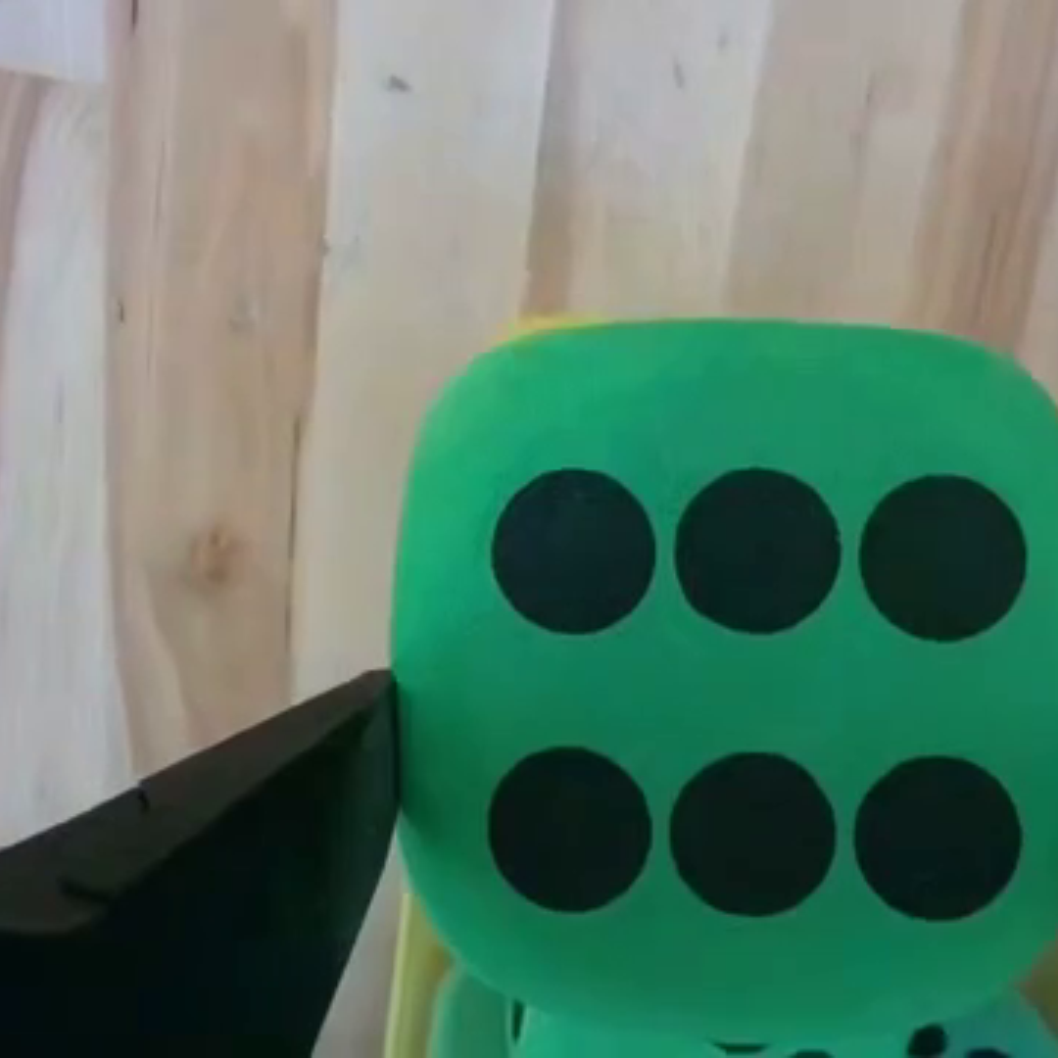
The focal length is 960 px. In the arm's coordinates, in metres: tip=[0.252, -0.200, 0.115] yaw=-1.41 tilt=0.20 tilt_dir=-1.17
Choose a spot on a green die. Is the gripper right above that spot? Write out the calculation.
Green die: pixel (750, 568)
Where the gripper would land: (751, 703)
Offset right in the image ≈ -0.003 m
Offset up in the image ≈ 0.020 m
Image right, in the arm's axes = (cos(yaw), sin(yaw)) = (cos(-1.41), sin(-1.41)) = (0.160, -0.987)
Image up, in the arm's axes = (-sin(yaw), cos(yaw)) = (0.987, 0.160)
Move = offset right · image right + offset up · image up = -0.003 · (0.160, -0.987) + 0.020 · (0.987, 0.160) = (0.019, 0.006) m
Goal = tip + move = (0.252, -0.200) + (0.019, 0.006) = (0.271, -0.194) m
Length of the move = √(0.019² + 0.006²) = 0.01992 m
Lined up (within 0.02 m)? 0.01992 < 0.02, so yes
